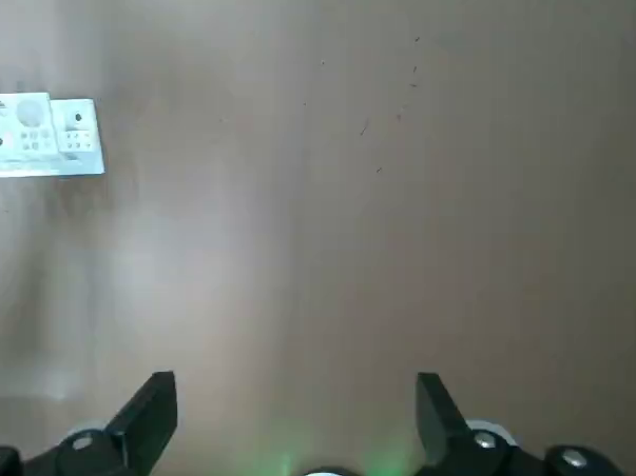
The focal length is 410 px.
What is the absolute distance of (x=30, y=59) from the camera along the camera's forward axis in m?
0.539

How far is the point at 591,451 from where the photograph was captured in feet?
0.300

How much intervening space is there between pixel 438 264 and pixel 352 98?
261mm

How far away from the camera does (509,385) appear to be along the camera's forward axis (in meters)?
0.629

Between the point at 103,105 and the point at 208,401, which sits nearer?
the point at 103,105

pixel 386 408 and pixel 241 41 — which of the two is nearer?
pixel 241 41

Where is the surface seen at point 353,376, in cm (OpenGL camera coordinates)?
(5.6, -21.6, -63.7)

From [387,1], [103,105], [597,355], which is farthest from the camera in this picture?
[597,355]

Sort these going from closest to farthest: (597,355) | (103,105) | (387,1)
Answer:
(387,1) < (103,105) < (597,355)

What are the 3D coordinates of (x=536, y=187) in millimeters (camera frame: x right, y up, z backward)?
(298, 68, -551)

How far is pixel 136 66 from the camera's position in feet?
1.757

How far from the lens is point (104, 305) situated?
626mm

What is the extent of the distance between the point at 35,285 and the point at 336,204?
476 mm

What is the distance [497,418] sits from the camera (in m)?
0.644

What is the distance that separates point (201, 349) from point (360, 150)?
0.386 metres

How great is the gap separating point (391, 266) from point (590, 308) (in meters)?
0.299

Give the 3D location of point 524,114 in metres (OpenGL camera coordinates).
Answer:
(0.271, 0.163, -0.528)

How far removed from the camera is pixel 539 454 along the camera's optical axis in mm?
657

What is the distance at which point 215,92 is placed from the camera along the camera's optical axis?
0.539 meters

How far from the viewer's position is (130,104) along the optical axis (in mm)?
548

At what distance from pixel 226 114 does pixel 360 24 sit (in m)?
0.208

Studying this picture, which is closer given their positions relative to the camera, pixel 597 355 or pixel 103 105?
pixel 103 105

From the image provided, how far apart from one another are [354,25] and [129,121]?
32.6 cm
